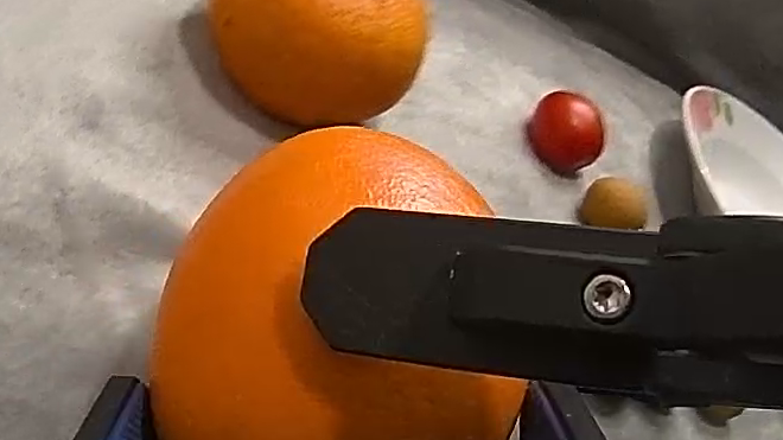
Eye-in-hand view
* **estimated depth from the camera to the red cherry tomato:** 282 millimeters.
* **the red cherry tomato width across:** 33 millimeters.
